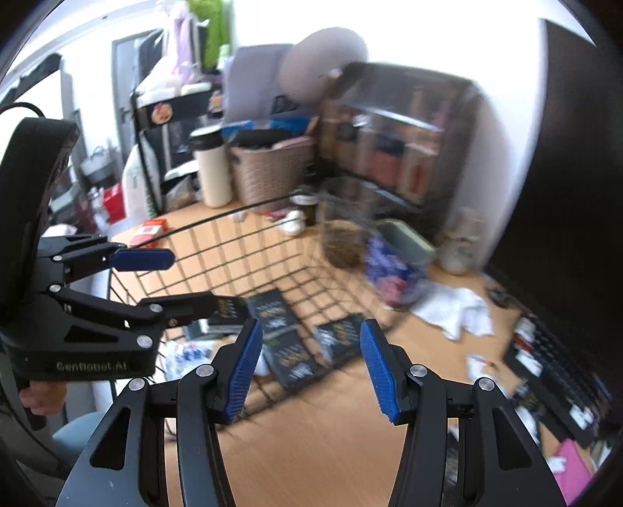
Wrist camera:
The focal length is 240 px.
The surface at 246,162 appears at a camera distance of 40.7 cm.
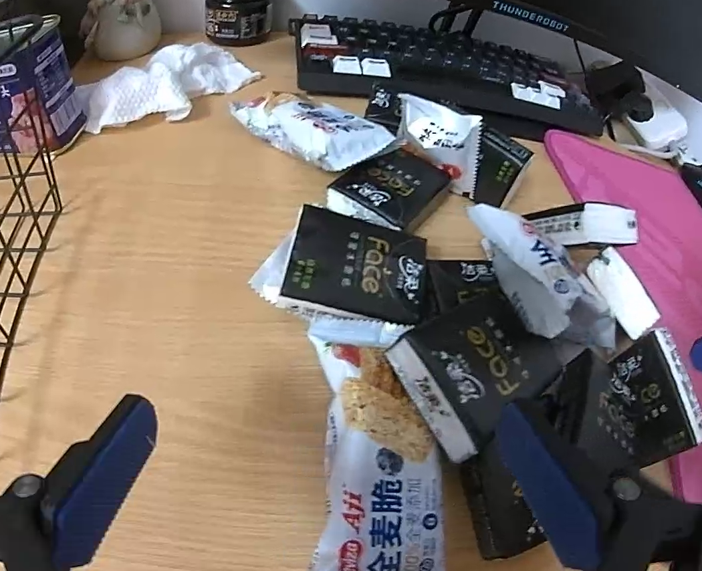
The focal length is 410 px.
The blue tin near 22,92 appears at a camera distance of 17.1 cm.
